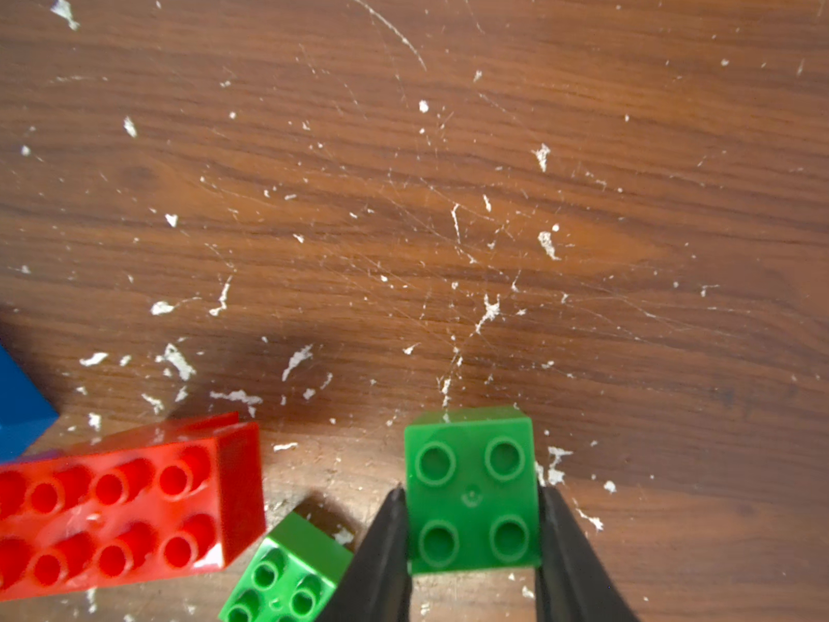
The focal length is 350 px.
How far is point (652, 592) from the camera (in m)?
0.144
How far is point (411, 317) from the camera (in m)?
0.154
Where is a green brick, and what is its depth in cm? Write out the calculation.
Location: (468, 452)
Opposite edges: (406, 494), (536, 485)
Size in the image = √((536 − 406)² + (494 − 485)²) = 130 px
Real size ≈ 3.1 cm
Distance from the camera = focal length × real size ÷ size in the image = 350 × 3.1 ÷ 130 = 8.3 cm
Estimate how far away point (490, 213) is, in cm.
15.7
